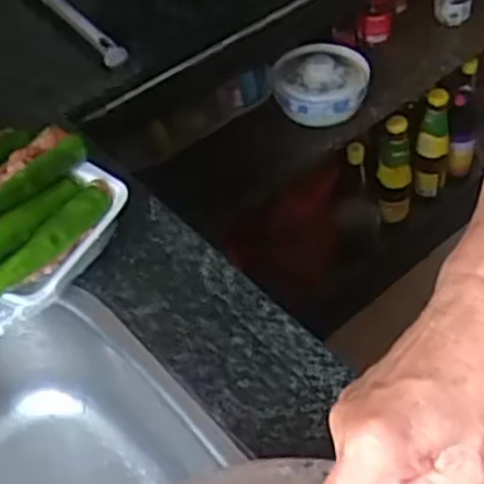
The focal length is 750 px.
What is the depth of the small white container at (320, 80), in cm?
117.8
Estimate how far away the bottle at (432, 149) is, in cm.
148.4
